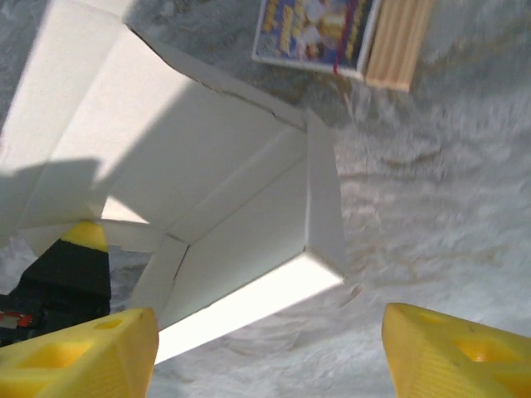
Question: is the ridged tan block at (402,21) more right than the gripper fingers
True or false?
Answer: true

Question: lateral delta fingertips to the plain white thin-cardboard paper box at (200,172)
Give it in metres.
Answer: 0.05 metres to the left

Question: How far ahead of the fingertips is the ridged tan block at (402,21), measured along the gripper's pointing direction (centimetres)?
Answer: 17 centimetres

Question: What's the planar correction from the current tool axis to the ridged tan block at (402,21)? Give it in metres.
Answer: 0.09 metres to the right; 0.09 metres up

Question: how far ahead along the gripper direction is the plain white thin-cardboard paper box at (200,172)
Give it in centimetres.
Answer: 16 centimetres

